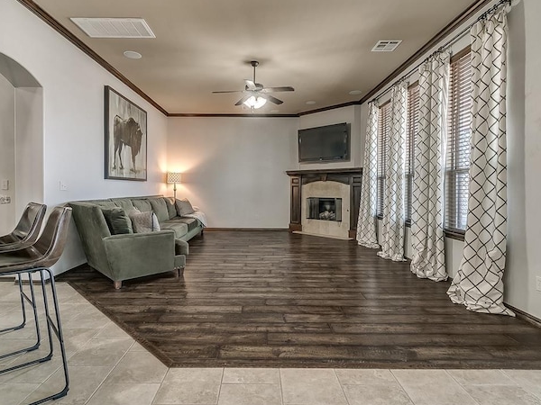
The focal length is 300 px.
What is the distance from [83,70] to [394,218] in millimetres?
4888

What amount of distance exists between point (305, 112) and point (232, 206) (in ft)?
9.67

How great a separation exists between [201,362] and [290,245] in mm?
3940

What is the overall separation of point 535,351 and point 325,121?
18.8ft

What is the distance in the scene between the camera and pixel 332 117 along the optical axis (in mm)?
6778

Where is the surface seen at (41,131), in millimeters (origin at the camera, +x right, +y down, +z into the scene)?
(-2505, -777, 3263)

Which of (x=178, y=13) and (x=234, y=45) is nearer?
(x=178, y=13)

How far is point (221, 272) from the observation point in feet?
12.7

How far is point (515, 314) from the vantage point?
254 centimetres

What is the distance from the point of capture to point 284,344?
82.3 inches

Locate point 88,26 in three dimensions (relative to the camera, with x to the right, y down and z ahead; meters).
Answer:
(-2.06, -2.00, 3.35)

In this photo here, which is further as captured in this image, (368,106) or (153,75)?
(368,106)

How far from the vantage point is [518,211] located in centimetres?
251

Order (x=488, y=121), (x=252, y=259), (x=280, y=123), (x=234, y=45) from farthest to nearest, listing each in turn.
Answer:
(x=280, y=123) → (x=252, y=259) → (x=234, y=45) → (x=488, y=121)

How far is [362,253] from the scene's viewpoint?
5.00 meters

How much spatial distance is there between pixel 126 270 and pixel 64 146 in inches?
68.6

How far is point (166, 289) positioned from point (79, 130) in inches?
96.4

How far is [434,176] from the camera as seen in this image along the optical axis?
350 cm

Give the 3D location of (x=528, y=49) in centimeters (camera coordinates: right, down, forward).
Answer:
(213, -126, 242)

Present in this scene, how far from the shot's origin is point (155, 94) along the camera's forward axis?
585 cm

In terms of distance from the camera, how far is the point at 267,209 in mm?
7567

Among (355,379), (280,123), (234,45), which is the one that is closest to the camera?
(355,379)

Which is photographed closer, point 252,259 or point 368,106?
point 252,259
